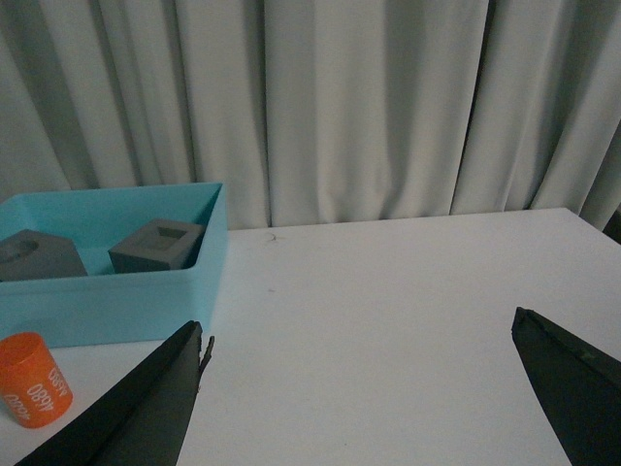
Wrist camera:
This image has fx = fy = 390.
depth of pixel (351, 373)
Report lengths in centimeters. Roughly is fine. Roughly 41 cm from the viewpoint.
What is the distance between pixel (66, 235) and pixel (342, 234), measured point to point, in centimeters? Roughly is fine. Roughly 45 cm in a straight line.
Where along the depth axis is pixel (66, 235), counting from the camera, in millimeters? About 618 mm from the camera.
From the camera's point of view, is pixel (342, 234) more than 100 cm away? No
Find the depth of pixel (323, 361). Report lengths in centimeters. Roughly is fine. Looks like 43 cm.
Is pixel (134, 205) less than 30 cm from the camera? No
